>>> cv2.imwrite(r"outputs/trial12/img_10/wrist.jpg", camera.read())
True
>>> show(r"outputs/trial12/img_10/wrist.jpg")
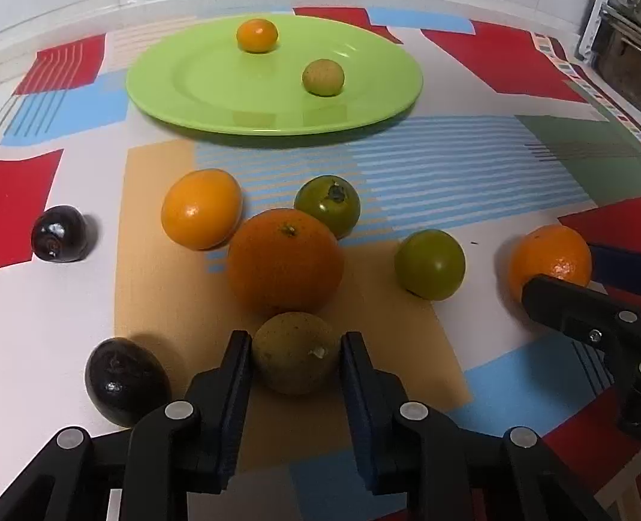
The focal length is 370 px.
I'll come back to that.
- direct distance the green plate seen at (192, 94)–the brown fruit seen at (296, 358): 200 mm
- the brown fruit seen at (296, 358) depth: 104 mm
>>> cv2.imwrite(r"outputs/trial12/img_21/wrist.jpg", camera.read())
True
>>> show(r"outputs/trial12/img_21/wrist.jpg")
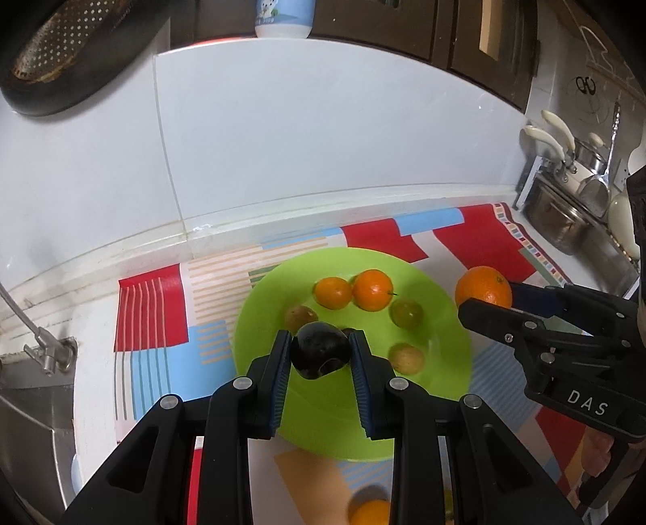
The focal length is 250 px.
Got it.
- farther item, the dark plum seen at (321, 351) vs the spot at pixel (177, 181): the spot at pixel (177, 181)
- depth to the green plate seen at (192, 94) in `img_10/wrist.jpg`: 221 mm
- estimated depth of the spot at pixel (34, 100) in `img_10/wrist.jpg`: 219 mm
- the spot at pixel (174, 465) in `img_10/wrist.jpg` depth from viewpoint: 61 mm
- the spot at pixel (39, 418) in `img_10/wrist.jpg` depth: 98 mm
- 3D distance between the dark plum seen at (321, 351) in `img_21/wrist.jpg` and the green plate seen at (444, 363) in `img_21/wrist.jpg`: 151 mm
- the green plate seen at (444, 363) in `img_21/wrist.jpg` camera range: 193 mm
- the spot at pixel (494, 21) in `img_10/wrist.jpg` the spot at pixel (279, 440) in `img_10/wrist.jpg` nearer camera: the spot at pixel (279, 440) in `img_10/wrist.jpg`
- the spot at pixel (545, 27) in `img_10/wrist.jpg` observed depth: 416 mm
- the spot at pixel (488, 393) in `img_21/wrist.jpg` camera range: 180 mm
